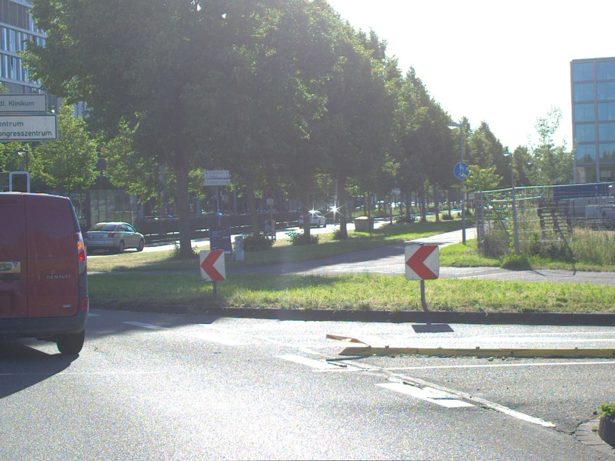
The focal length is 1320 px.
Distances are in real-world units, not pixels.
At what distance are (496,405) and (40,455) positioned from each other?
3.71 meters

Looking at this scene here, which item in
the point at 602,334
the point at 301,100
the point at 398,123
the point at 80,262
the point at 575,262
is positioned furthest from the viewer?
the point at 398,123

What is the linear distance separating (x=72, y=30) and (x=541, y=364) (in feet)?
115

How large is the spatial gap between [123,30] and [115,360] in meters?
28.0

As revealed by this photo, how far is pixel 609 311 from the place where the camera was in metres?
17.7

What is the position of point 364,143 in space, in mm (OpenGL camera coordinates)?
(2747, 4147, -63418)

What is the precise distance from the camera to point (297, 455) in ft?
27.2

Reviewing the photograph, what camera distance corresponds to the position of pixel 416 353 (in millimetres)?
13716

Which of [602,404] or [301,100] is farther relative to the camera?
[301,100]

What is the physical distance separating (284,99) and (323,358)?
28.5 meters

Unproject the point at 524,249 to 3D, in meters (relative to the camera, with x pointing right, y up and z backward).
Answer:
(5.46, -0.47, -33.04)

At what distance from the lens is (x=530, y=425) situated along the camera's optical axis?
369 inches

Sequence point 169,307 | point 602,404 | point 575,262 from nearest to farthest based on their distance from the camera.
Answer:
point 602,404 → point 169,307 → point 575,262

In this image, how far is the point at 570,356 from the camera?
1317 cm

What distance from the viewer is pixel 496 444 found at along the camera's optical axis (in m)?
8.64

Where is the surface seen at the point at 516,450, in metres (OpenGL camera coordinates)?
(1.35, -1.42, -8.51)

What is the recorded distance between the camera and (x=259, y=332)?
17406 millimetres

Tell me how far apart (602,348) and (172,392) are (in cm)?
538

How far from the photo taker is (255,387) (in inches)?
460

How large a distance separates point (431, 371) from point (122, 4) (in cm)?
3030

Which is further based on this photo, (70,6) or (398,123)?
(398,123)

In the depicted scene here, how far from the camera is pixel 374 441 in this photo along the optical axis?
8828mm

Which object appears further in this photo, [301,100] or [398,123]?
[398,123]
